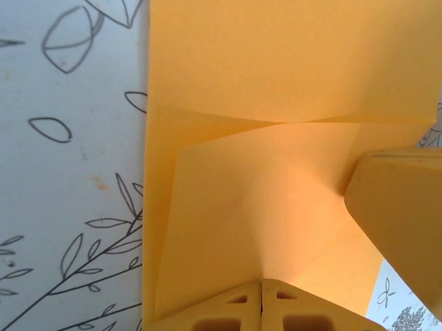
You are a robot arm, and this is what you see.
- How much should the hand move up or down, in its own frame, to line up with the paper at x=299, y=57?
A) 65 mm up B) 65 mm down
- A)
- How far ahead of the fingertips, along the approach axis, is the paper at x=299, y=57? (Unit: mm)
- 9 mm
